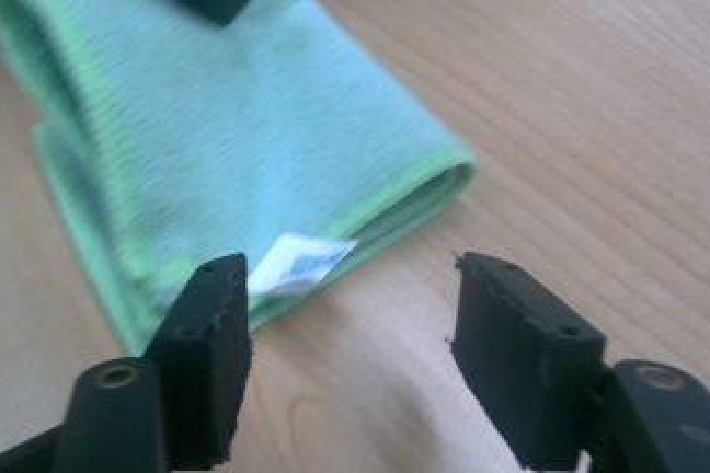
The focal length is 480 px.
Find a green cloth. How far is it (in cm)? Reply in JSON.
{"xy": [231, 136], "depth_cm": 16.1}
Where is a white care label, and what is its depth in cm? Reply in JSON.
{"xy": [301, 257], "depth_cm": 12.0}
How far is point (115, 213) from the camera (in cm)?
13.2
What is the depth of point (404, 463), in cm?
13.1
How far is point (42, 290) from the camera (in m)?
0.164
